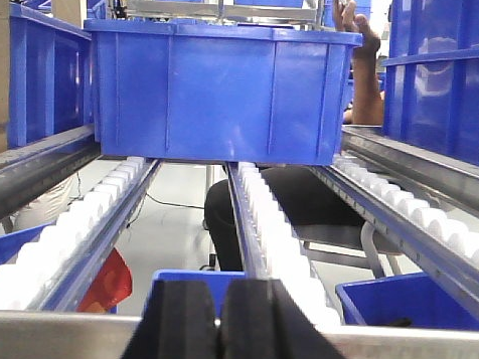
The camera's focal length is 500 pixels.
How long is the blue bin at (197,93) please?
32.5 cm

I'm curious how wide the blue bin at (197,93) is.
17.4 cm

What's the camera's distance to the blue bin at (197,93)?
65.1 cm

